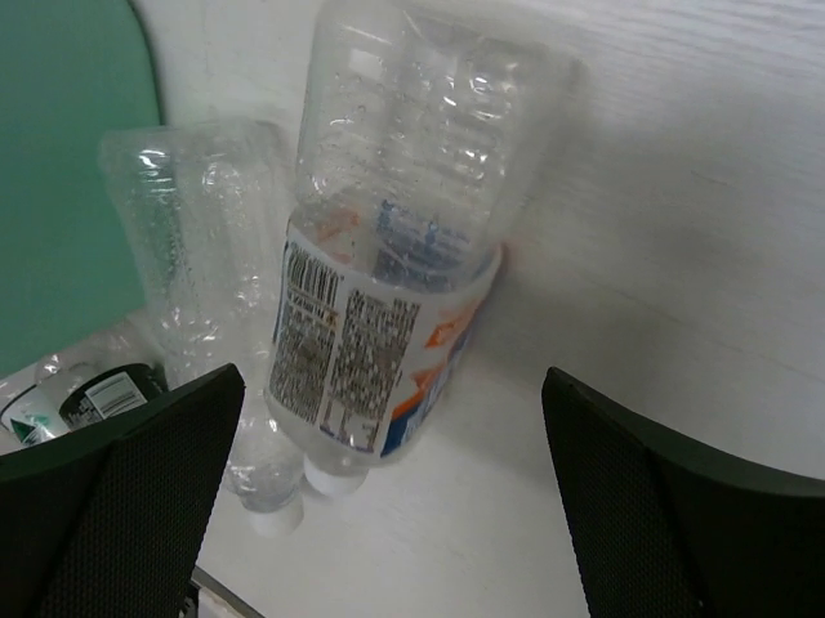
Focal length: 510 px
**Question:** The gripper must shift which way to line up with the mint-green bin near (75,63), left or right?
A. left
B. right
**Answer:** A

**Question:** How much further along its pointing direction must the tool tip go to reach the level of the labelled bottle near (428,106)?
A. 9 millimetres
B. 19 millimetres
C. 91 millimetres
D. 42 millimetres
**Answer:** C

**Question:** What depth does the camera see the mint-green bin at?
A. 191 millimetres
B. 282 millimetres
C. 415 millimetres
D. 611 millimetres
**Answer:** A

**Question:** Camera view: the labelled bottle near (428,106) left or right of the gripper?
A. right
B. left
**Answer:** A

